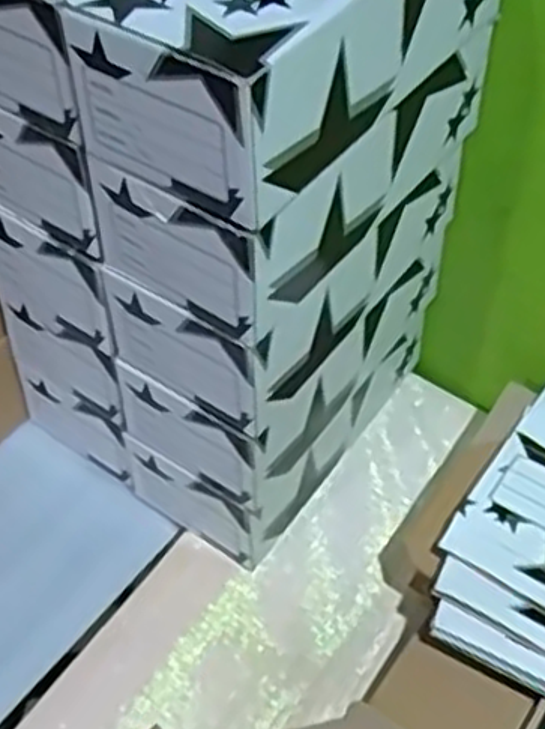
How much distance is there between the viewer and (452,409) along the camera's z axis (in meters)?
0.892

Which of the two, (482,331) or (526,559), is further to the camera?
(482,331)

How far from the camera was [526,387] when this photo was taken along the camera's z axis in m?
0.824

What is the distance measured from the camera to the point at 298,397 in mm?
676

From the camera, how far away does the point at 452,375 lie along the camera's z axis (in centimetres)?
90.4

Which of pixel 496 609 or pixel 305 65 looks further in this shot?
pixel 496 609

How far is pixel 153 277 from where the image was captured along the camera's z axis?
1.927 feet

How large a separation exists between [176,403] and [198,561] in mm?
185

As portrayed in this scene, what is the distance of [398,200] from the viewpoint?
2.101ft

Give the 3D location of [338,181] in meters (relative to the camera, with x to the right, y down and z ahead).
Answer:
(0.038, -0.105, 0.551)

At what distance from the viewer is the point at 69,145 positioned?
1.792ft

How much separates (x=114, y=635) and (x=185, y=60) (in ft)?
1.609

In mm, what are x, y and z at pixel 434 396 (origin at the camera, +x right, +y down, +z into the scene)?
(148, 28, 900)

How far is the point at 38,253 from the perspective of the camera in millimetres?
651

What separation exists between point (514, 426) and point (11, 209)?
42.3 centimetres

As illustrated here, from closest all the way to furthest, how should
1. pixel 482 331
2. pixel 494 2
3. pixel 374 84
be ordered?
pixel 374 84
pixel 494 2
pixel 482 331

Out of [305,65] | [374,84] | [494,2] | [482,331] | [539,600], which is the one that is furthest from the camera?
[482,331]

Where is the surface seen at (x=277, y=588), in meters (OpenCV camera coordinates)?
(0.003, 0.175, 0.788)

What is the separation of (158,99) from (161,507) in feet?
1.448

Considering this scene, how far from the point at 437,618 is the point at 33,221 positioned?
1.276 feet

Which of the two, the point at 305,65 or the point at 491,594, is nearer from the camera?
the point at 305,65

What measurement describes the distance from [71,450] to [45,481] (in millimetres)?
35

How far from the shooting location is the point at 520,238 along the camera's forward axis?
0.759m
